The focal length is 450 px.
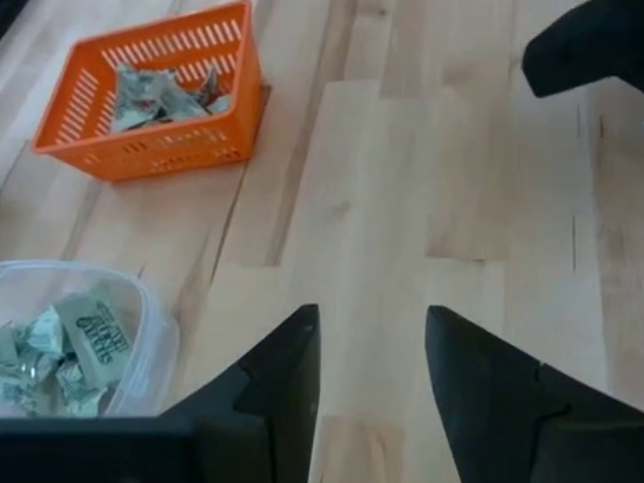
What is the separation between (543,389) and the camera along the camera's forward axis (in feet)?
0.21

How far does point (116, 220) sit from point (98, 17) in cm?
27.7

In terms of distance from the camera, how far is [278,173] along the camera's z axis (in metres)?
0.32

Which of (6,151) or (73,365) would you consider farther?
(6,151)

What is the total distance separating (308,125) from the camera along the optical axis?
0.33 meters

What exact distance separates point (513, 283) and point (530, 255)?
1.9 cm

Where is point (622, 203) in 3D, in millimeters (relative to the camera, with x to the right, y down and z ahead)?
(165, -21, 242)

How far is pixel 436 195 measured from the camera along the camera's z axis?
0.28 m

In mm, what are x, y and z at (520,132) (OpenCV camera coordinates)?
(125, -68, 280)

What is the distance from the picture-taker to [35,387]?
0.27 m

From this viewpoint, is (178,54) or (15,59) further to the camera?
(15,59)

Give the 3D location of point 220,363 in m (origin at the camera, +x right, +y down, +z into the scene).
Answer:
(-0.059, 0.071, 0.262)

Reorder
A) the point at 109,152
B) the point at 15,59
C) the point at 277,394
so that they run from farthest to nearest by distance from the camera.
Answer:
the point at 15,59 → the point at 109,152 → the point at 277,394

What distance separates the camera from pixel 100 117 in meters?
0.36

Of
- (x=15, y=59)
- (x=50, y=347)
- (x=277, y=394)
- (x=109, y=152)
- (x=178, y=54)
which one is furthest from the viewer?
(x=15, y=59)

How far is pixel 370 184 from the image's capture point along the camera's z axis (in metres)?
0.29

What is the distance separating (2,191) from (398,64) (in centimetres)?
34.5

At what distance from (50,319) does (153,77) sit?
0.20 meters

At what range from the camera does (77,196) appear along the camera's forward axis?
1.179 ft

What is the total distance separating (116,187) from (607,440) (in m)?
0.37

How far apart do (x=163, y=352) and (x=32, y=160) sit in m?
0.25

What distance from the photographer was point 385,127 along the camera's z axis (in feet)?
1.02

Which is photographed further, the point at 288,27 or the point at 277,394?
the point at 288,27
